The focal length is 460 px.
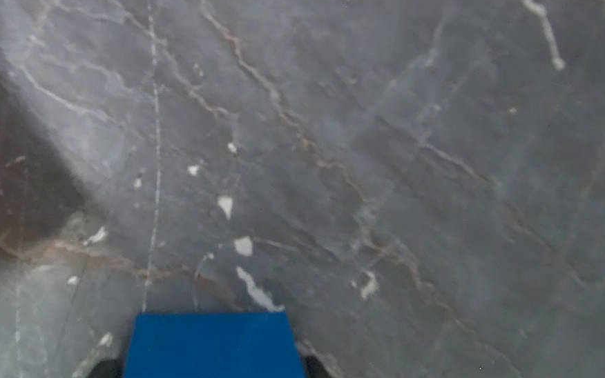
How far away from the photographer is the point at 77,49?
0.08m

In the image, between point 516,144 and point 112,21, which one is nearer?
point 112,21

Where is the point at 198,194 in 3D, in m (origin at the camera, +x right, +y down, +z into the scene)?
(-0.021, 0.001, 0.092)

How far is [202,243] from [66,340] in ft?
0.12

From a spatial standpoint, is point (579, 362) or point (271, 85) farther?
point (579, 362)

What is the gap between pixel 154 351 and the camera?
0.287 feet

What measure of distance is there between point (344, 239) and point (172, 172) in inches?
1.48

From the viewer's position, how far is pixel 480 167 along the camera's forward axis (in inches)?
4.07

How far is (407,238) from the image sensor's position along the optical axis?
0.10 metres

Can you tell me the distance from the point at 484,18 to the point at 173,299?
80 mm

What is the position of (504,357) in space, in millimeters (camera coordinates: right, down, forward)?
(42, 33, 118)

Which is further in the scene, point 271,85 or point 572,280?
point 572,280

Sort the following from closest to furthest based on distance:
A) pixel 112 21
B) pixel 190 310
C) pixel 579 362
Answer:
1. pixel 112 21
2. pixel 190 310
3. pixel 579 362

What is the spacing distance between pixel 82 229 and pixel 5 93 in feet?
0.10

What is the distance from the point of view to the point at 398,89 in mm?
94

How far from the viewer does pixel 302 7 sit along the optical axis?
8.5 cm

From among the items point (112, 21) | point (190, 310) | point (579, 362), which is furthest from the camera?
point (579, 362)

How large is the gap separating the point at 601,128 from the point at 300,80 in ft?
0.20

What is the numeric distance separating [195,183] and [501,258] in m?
0.07

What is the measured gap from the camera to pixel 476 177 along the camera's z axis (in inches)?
4.09

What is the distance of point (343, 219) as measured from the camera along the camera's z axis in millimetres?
100

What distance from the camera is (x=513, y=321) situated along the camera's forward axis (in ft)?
0.38

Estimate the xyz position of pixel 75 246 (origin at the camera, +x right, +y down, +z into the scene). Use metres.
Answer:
(-0.046, 0.011, 0.090)
